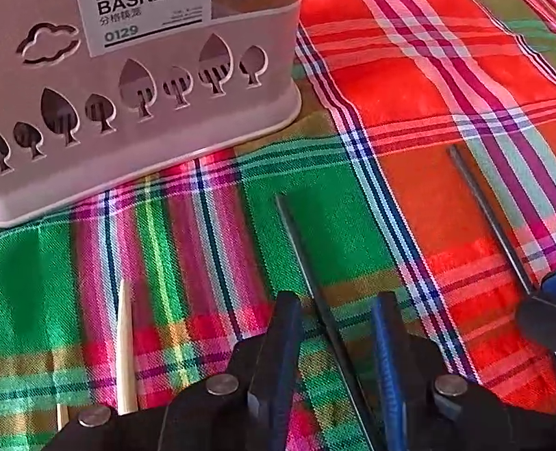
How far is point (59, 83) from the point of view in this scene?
0.112 m

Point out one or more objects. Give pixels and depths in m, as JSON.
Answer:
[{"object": "light wooden chopstick", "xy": [124, 345], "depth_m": 0.121}, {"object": "black chopstick", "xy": [306, 272], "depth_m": 0.136}]

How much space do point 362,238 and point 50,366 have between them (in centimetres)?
11.5

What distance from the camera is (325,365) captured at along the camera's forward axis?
0.122 metres

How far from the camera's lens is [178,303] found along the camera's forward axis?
0.423 feet

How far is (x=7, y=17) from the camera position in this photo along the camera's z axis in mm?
85

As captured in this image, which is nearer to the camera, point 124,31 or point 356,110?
point 124,31

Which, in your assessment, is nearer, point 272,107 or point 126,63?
point 126,63

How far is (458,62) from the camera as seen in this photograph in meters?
0.194

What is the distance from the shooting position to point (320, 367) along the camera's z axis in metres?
0.122

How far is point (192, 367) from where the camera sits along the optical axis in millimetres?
120

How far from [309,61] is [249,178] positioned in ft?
0.245

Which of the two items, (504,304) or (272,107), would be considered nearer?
(504,304)

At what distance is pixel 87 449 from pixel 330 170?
124 millimetres

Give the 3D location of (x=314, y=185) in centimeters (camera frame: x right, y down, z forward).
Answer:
(1.3, -1.4, 15.3)

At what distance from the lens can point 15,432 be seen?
0.105 metres

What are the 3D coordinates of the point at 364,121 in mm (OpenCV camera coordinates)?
(35, -43, 168)

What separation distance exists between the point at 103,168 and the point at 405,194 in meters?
0.114
